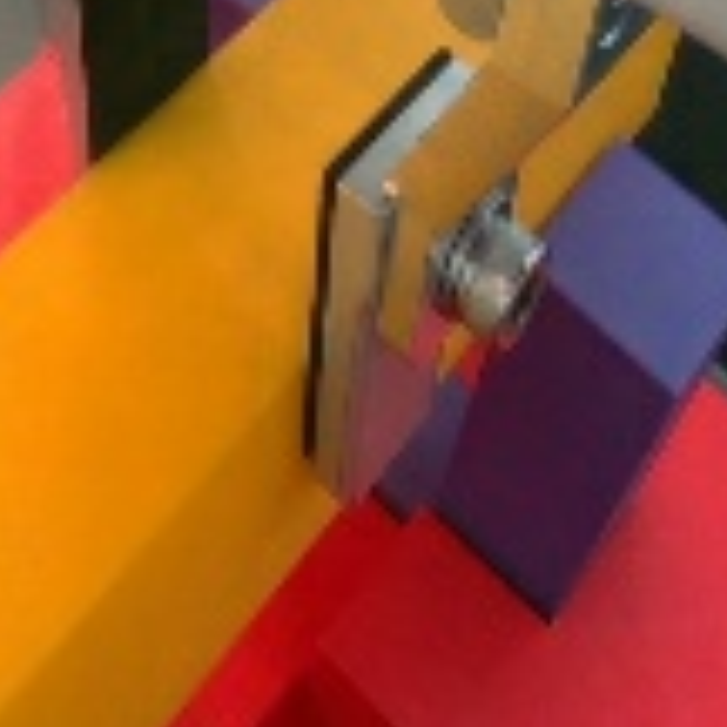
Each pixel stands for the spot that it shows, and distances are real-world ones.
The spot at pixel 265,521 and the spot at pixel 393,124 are 4.2 cm apart.
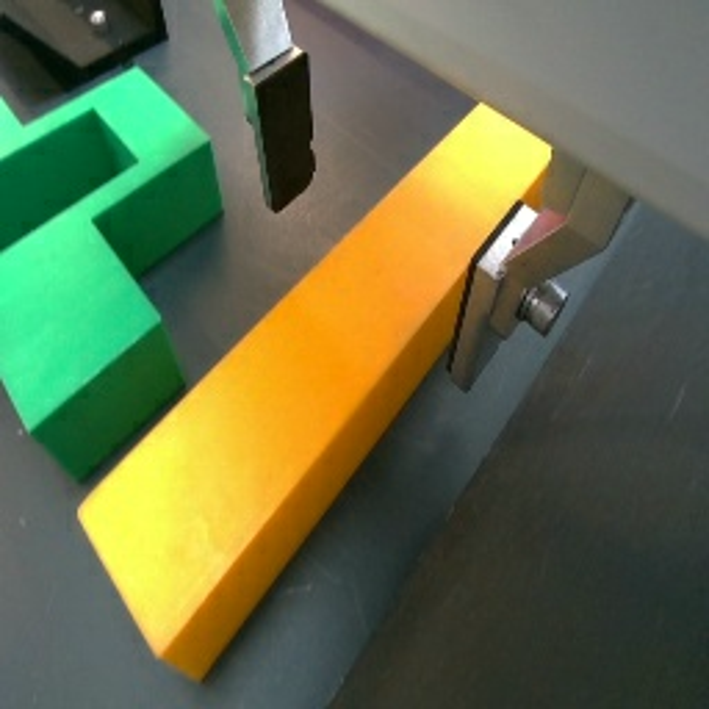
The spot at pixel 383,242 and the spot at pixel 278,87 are 5.1 cm apart.
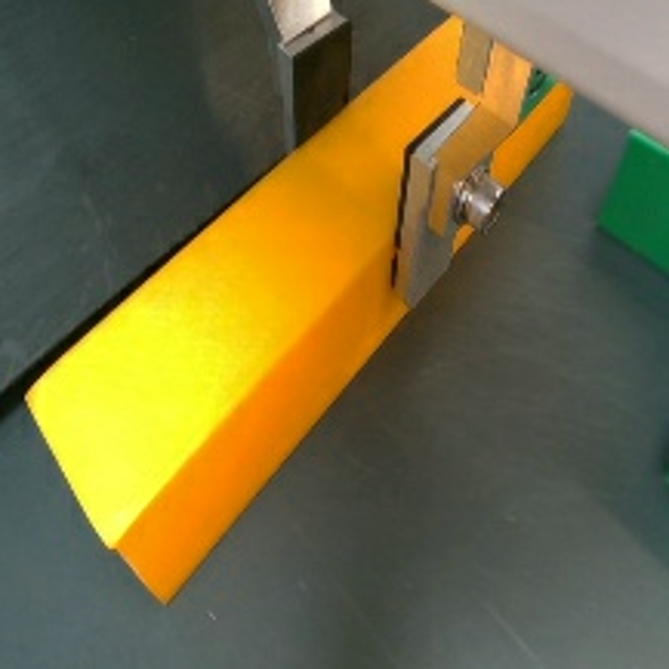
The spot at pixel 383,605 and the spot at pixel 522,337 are 7.6 cm apart.
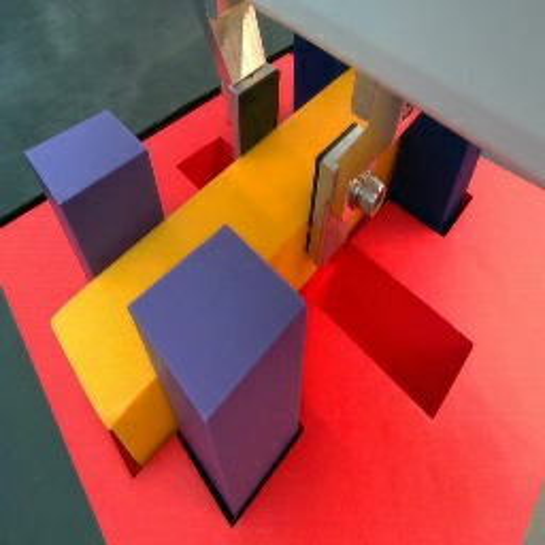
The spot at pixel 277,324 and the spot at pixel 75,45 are 30.4 cm apart.
